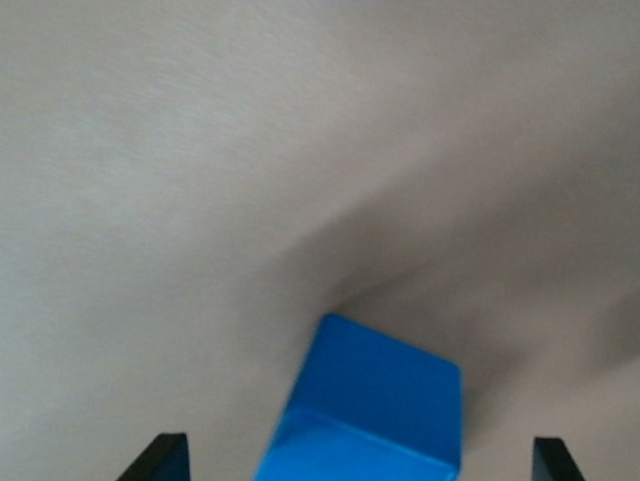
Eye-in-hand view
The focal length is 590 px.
lateral correction for the blue block:
0.1cm to the left
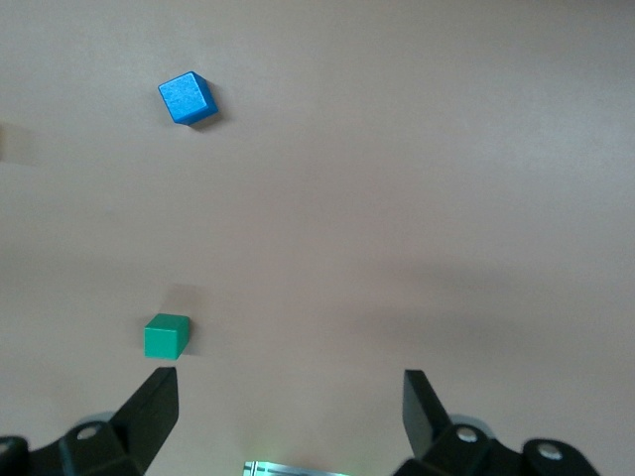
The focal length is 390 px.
lateral correction for the blue block seen at (189,99):
15.1cm to the left
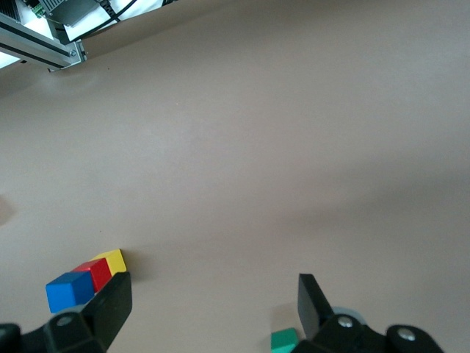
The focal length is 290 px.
lateral correction for the blue block seen at (70,290):
25.2cm to the left
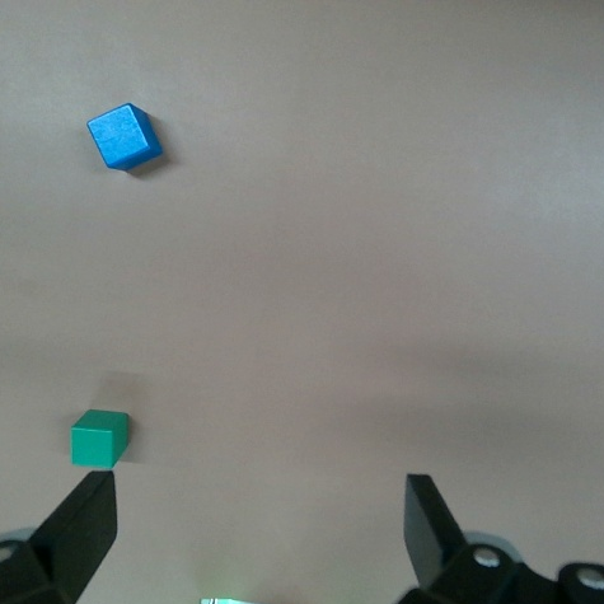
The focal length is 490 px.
lateral correction for the blue block seen at (126,140):
15.8cm to the left
